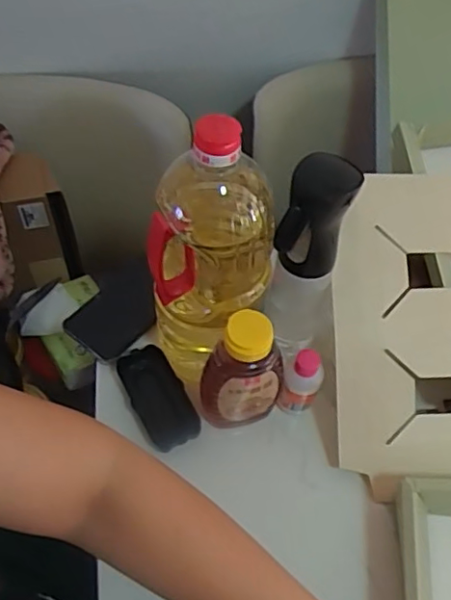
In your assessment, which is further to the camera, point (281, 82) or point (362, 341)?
point (281, 82)

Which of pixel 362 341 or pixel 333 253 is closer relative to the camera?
pixel 333 253

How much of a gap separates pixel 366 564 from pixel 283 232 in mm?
304

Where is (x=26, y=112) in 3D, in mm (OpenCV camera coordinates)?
(-282, -266, 820)

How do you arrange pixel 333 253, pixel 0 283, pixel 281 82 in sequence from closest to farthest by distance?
pixel 333 253 → pixel 0 283 → pixel 281 82

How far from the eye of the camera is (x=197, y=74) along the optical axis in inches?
33.74

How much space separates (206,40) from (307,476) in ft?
1.881

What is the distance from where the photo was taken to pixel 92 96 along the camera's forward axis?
2.628ft

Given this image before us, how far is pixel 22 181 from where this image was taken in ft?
2.325

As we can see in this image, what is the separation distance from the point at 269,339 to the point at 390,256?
167 mm

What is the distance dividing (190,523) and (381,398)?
9.24 inches

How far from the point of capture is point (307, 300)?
1.938 feet

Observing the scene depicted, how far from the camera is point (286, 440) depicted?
0.587 meters

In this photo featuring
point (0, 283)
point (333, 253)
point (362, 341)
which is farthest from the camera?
point (0, 283)

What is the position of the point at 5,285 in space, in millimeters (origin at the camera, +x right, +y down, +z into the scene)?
(-274, -18, 716)

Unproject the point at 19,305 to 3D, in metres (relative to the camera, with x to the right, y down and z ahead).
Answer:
(-0.279, 0.008, 0.781)

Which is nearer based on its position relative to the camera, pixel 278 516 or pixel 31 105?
pixel 278 516

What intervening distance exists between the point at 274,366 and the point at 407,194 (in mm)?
221

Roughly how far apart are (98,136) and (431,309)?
526 millimetres

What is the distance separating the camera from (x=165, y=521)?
0.401 metres

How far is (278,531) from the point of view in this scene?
540mm

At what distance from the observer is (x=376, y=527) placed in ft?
1.776

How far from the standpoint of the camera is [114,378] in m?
0.618
